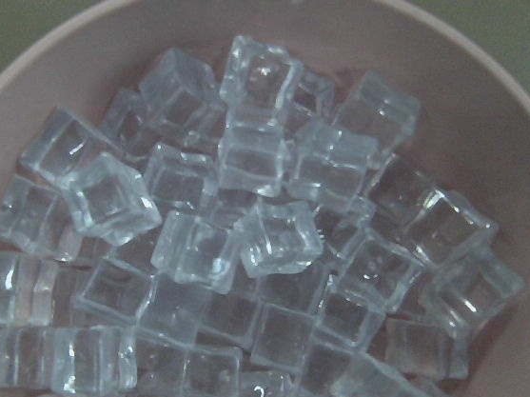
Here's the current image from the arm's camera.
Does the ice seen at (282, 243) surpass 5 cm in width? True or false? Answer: False.
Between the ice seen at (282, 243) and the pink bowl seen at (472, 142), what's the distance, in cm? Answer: 7.0 cm.
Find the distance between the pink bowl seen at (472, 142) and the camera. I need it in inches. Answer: 5.7 in.
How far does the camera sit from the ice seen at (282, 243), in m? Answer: 0.155 m.
